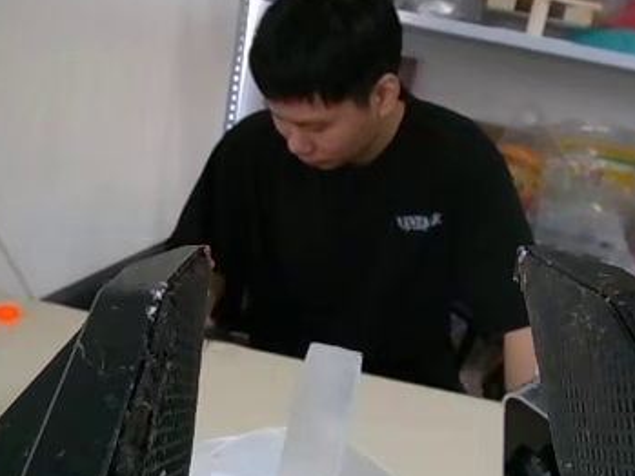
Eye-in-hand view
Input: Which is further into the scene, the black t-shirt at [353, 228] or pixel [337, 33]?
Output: the black t-shirt at [353, 228]
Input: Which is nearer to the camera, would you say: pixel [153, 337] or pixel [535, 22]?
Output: pixel [153, 337]
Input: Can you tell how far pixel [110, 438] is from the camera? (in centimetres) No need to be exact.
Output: 6 cm
